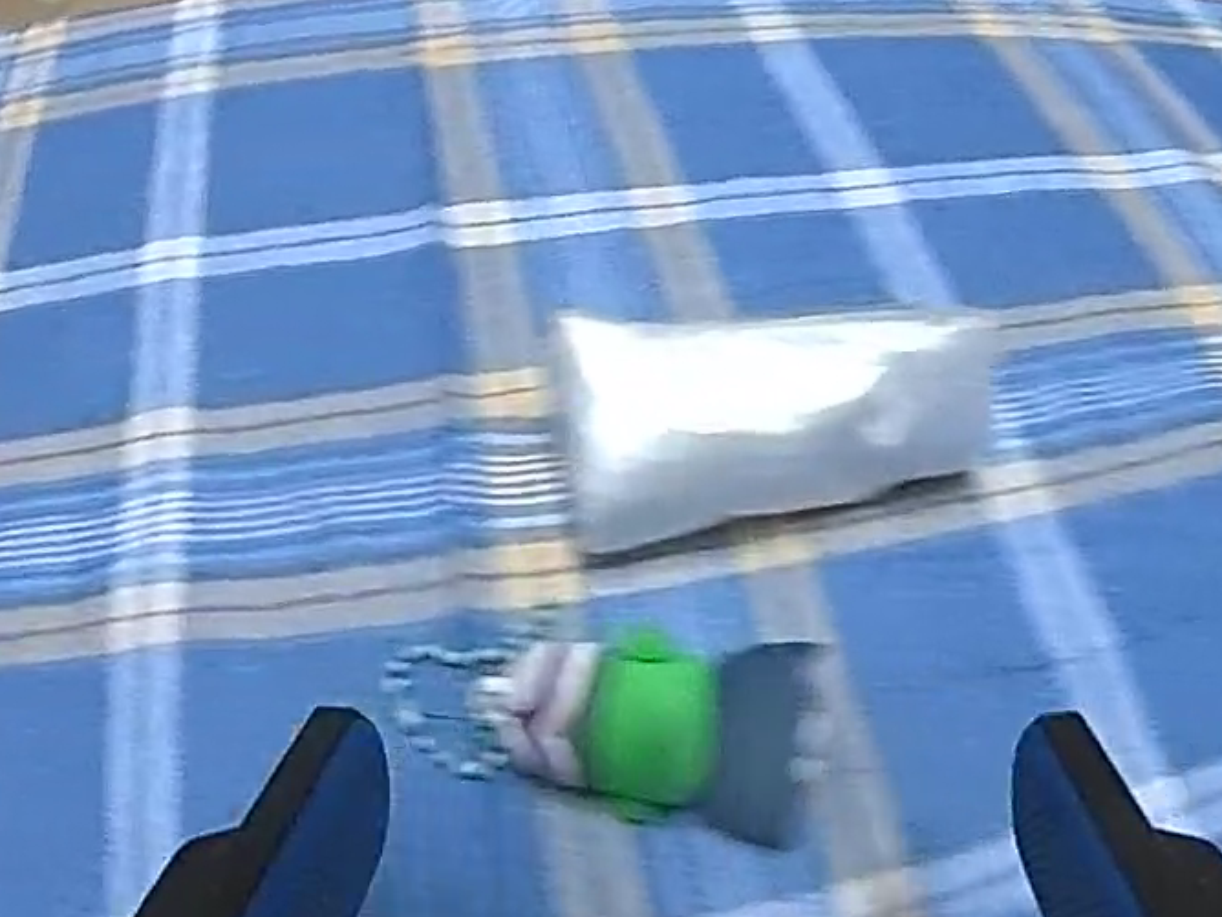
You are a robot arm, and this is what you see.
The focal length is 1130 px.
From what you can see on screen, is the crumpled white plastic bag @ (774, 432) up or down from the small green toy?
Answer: Up.
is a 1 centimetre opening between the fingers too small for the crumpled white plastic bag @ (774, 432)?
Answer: Yes.
